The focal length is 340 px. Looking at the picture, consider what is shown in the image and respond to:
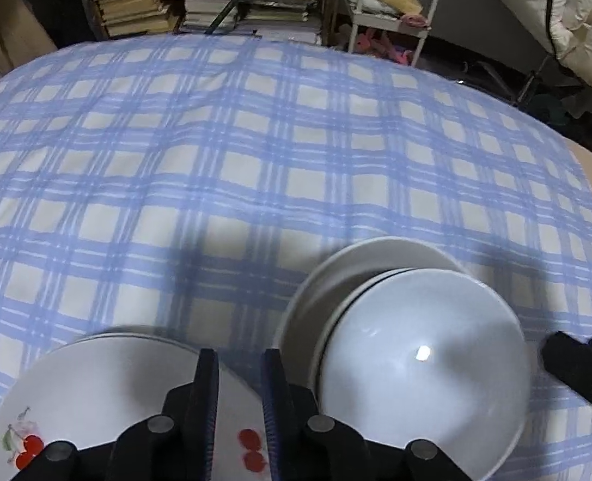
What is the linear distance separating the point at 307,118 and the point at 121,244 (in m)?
0.191

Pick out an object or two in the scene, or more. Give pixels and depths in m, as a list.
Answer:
- white bowl (419, 355): 0.165 m

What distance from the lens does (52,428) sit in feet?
0.459

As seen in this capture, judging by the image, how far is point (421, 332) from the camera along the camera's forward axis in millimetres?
163

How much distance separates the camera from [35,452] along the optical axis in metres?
0.128

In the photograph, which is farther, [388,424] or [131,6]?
[131,6]

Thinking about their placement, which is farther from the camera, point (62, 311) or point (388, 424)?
point (62, 311)

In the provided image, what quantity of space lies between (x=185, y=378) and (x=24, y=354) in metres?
0.130

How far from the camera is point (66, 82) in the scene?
0.294 metres

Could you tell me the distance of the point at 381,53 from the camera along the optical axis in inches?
36.77

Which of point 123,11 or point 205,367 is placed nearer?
point 205,367

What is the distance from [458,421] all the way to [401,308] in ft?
0.233

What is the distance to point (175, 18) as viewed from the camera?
2.647 ft

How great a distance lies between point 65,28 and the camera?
70.7 centimetres

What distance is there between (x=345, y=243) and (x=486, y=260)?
0.413 feet

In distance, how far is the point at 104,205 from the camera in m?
0.225

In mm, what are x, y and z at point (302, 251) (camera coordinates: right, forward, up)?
(4, 228, -7)

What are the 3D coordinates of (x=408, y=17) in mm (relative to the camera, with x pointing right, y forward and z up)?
(283, 626, 518)
